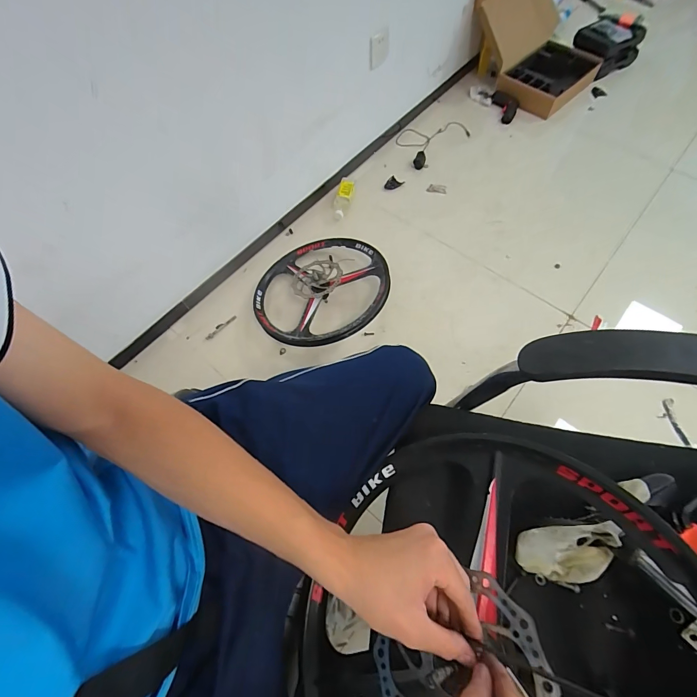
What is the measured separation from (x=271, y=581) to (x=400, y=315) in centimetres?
81.0

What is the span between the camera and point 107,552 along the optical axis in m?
0.292

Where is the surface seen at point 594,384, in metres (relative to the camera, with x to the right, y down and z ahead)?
(0.688, 0.100, 1.001)

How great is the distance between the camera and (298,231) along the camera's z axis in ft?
4.192

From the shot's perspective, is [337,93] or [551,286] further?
[551,286]

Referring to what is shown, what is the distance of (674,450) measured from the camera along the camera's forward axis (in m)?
0.479

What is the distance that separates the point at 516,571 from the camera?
1.371 feet

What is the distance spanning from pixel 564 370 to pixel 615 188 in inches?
57.75

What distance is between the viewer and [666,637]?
1.266 ft

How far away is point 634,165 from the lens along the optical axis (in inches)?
55.80

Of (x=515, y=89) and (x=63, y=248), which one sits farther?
(x=515, y=89)

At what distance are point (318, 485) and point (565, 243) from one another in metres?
1.228

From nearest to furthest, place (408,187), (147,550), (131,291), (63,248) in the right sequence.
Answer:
(147,550)
(63,248)
(131,291)
(408,187)

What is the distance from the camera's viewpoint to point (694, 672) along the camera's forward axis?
1.209 ft

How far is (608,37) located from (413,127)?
3.026 feet

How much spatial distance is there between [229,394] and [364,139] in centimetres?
129.7

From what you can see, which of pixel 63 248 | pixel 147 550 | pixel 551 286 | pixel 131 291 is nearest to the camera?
pixel 147 550

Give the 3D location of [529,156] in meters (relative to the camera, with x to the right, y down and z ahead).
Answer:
(0.721, -0.764, 1.425)

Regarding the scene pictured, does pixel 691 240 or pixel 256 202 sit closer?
pixel 256 202

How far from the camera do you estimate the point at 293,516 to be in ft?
0.955

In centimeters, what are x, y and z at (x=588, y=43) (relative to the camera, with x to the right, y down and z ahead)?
(103.2, -131.2, 154.1)

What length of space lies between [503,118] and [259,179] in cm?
116.3

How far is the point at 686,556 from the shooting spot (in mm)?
280
